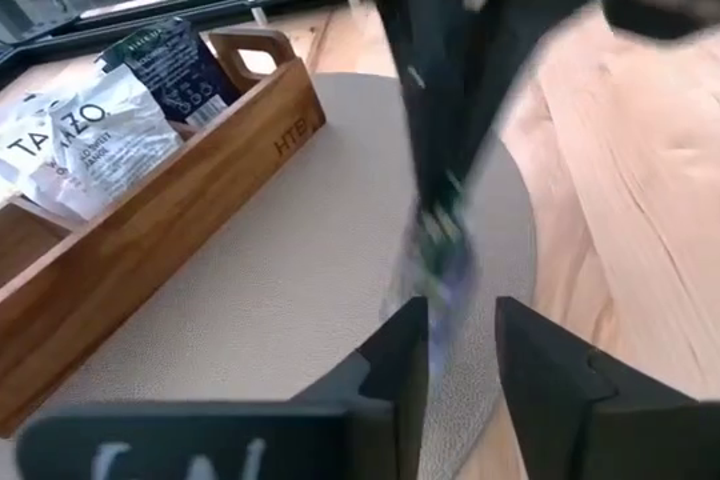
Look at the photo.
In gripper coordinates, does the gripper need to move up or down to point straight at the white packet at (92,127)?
up
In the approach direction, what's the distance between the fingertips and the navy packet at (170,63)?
around 7.5 inches
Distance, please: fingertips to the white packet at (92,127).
around 8.4 inches
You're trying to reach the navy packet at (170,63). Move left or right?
left
